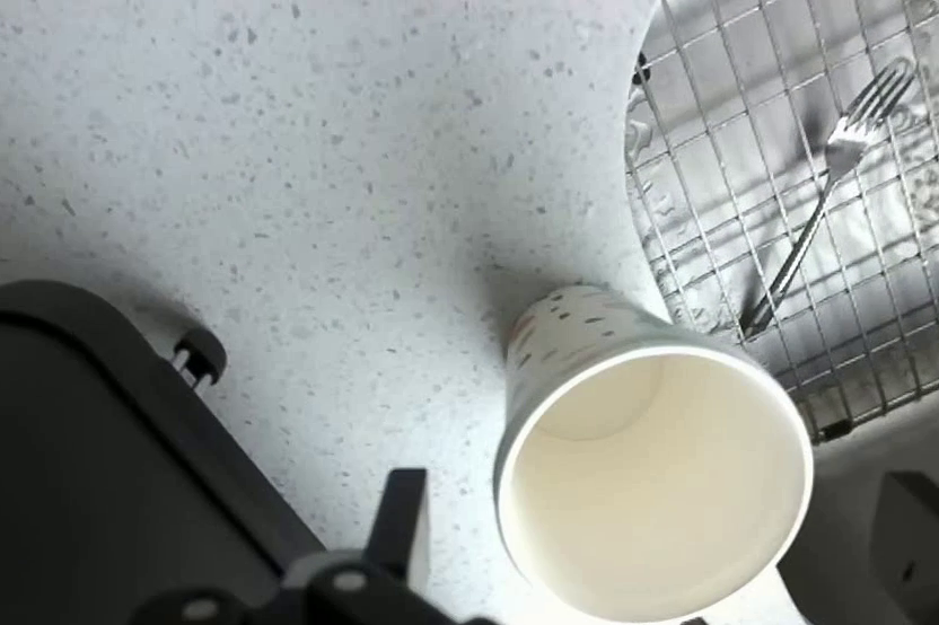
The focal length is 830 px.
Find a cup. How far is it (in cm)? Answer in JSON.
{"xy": [651, 463], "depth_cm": 31.4}
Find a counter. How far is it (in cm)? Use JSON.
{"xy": [330, 170], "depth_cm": 29.6}
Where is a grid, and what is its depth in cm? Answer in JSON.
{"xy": [905, 260], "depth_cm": 58.3}
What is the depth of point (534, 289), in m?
0.323
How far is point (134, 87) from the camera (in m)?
0.279
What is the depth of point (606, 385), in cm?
34.2
